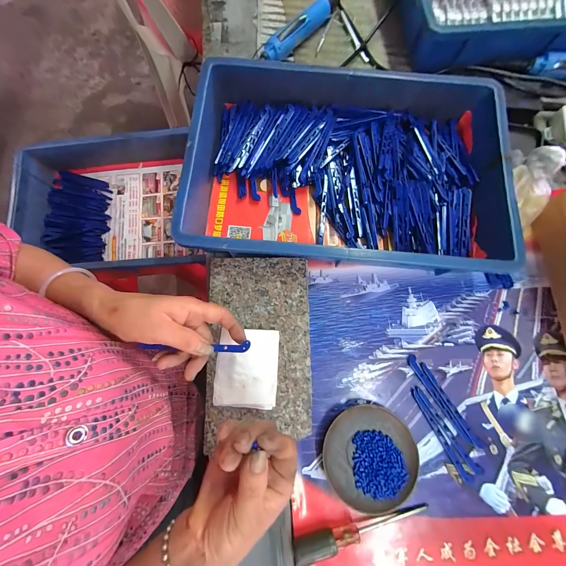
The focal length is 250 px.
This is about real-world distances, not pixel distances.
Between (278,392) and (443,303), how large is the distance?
270 mm

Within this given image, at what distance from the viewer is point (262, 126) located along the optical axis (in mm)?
386

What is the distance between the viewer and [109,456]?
217 mm

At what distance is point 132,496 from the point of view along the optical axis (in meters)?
0.228

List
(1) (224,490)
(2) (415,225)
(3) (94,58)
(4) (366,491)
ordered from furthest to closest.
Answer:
(3) (94,58) → (2) (415,225) → (4) (366,491) → (1) (224,490)

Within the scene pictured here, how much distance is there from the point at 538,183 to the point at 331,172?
28.0cm

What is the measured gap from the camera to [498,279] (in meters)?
0.368

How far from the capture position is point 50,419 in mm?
194

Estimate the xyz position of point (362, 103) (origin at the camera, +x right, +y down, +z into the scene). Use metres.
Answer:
(0.130, -0.295, 0.405)

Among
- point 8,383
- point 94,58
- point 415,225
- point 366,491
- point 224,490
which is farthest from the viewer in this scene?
point 94,58

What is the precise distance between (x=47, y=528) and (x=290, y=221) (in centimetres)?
38.1

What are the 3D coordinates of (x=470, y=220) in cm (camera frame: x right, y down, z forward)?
(27.5, -9.2, 36.1)

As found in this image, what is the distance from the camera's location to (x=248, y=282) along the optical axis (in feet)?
1.112

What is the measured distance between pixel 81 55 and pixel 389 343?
83.30 inches

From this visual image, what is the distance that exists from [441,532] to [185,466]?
13.79 inches

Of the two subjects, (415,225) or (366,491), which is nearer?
(366,491)

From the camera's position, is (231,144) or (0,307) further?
(231,144)

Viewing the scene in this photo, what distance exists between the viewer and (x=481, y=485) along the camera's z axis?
1.022ft

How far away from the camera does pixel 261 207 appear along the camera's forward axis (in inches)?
15.16

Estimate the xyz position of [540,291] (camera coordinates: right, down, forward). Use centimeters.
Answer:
(38.2, 1.3, 36.6)

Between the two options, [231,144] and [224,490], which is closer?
[224,490]

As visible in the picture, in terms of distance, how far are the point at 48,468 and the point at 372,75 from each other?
564 mm

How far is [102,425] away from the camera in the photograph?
21.9cm
